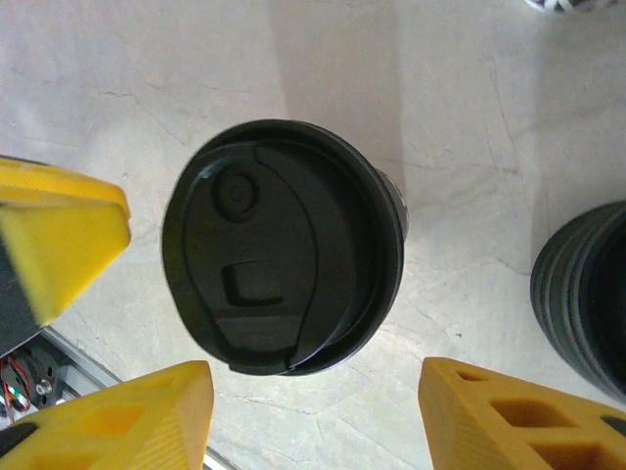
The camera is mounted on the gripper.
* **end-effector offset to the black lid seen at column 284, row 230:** 9 millimeters to the left; 24 millimeters up; 34 millimeters forward
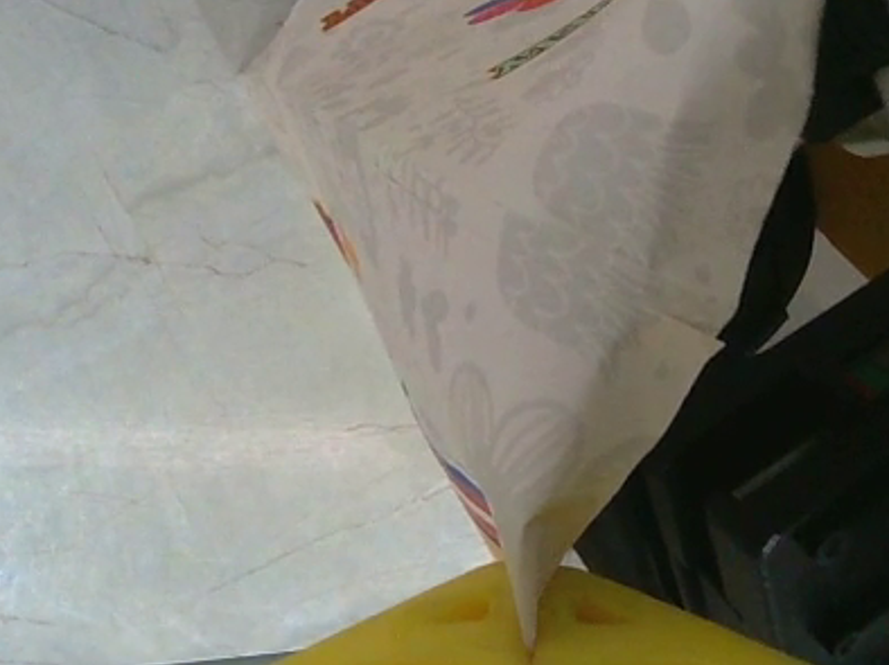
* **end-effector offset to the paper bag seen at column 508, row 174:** 2 millimeters to the left; 41 millimeters up; 21 millimeters forward
